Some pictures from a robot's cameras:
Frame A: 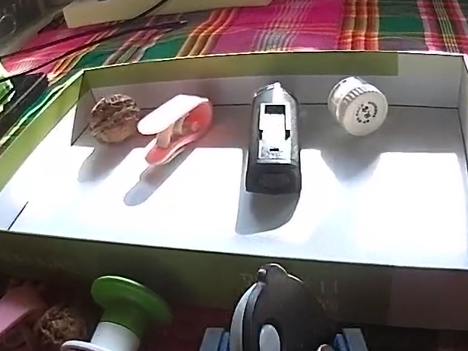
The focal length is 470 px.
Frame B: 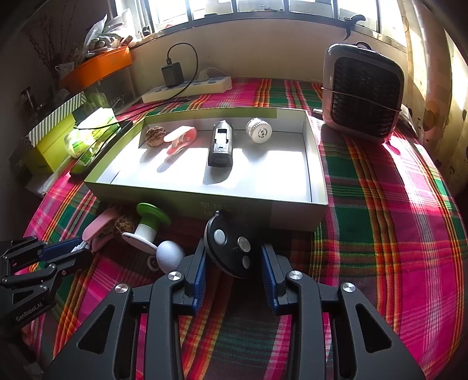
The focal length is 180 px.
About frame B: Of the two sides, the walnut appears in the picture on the left.
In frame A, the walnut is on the left.
